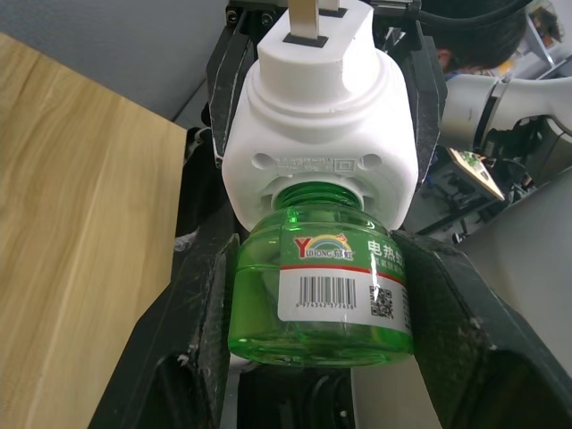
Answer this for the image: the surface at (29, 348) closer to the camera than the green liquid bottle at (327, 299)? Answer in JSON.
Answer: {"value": false}
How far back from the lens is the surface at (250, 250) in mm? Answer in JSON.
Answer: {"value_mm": 80}
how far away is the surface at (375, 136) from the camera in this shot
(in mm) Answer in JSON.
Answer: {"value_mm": 84}
